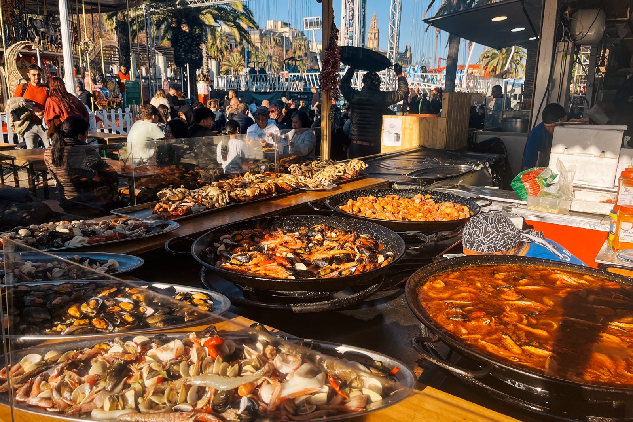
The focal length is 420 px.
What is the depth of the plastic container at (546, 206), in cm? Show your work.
Edges: (527, 202), (570, 207)
True span ≈ 31.1 cm
Span in the image = √((570 − 527)² + (207 − 202)²) = 43 px
Depth = focal length × true span / span in the image = 420 × 31.1 / 43 = 303.8 cm
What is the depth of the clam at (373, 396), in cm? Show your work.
Edges: (362, 388), (381, 399)
True span ≈ 5.3 cm
Span in the image = √((381 − 362)² + (399 − 388)²) = 22 px
Depth = focal length × true span / span in the image = 420 × 5.3 / 22 = 101.2 cm
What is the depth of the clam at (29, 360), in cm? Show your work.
Edges: (20, 362), (42, 356)
True span ≈ 5.9 cm
Span in the image = √((42 − 20)² + (362 − 356)²) = 23 px
Depth = focal length × true span / span in the image = 420 × 5.9 / 23 = 107.7 cm
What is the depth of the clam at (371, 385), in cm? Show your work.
Edges: (363, 380), (382, 388)
True span ≈ 4.9 cm
Span in the image = √((382 − 363)² + (388 − 380)²) = 21 px
Depth = focal length × true span / span in the image = 420 × 4.9 / 21 = 98.0 cm
